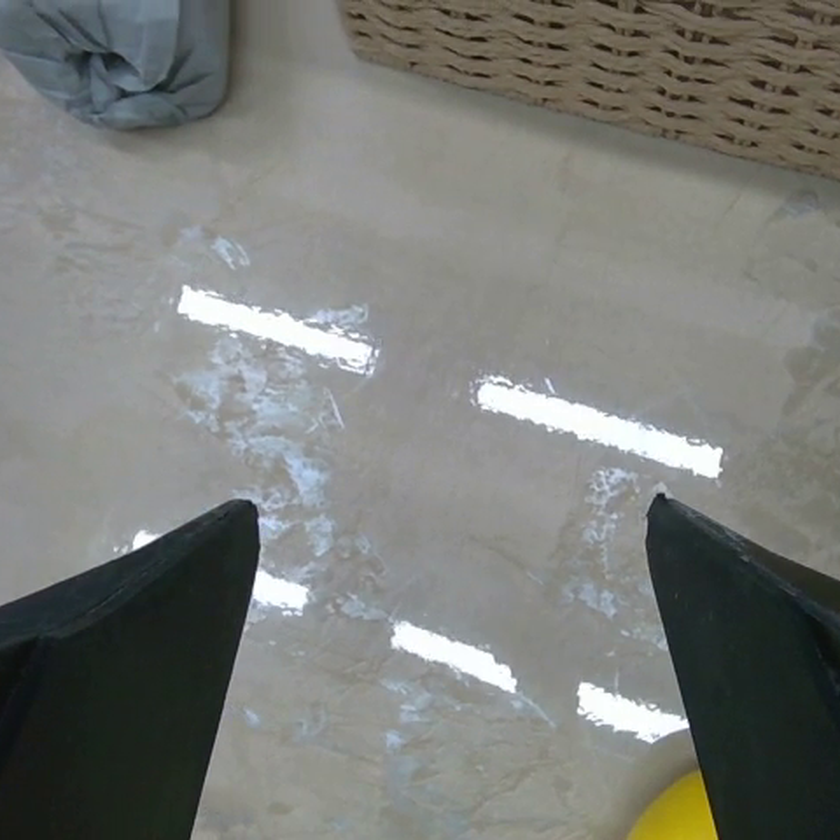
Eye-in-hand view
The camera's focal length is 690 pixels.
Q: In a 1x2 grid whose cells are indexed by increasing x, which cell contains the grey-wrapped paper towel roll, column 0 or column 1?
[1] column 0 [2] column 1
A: 1
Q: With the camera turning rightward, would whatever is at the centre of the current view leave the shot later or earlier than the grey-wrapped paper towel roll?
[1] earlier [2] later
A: 2
